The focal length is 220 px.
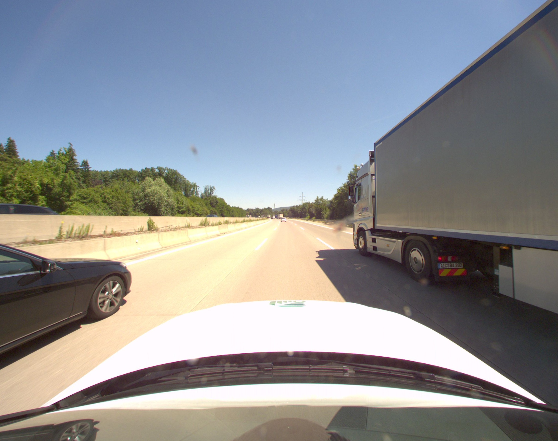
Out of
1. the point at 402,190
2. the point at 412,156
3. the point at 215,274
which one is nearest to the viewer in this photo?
the point at 412,156

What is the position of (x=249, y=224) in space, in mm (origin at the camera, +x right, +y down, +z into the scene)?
(-5408, 812, 41795)

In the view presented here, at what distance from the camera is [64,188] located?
30941 millimetres

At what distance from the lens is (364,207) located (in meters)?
8.64

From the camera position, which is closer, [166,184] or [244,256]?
[244,256]

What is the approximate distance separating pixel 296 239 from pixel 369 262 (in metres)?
8.70

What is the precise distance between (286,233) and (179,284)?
57.7ft

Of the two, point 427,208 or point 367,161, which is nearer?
point 427,208

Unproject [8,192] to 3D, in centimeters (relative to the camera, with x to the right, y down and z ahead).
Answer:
(-2841, -289, 2417)

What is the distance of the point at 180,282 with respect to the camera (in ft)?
18.0

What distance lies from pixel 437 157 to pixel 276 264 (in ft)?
17.1

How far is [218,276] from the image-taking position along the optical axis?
19.6ft

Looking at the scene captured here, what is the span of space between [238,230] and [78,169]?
37.3 metres

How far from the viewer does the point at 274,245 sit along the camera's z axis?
12.5 metres

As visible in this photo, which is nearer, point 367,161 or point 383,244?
point 383,244

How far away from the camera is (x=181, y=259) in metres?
8.76

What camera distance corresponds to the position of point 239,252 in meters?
10.4

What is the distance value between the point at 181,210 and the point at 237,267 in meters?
68.5

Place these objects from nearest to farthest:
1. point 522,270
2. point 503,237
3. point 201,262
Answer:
1. point 503,237
2. point 522,270
3. point 201,262

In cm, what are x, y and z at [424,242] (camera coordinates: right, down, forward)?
(336, 50, 508)

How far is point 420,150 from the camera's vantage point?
15.6 feet

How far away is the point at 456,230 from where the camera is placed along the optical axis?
3.86 meters

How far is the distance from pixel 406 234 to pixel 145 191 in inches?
2226
